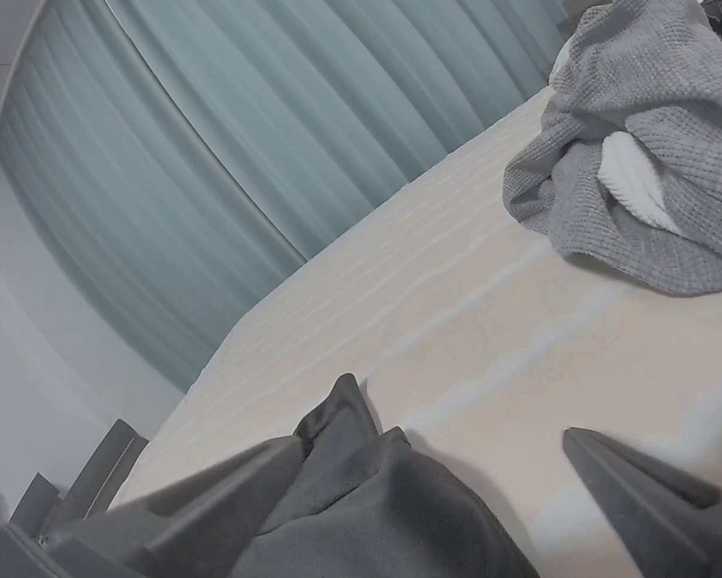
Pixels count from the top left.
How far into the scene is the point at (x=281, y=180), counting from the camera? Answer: That's 132.5 cm.
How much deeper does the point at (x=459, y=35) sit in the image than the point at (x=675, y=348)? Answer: 87.8 cm farther.
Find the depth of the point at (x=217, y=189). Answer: Depth: 141.3 cm.
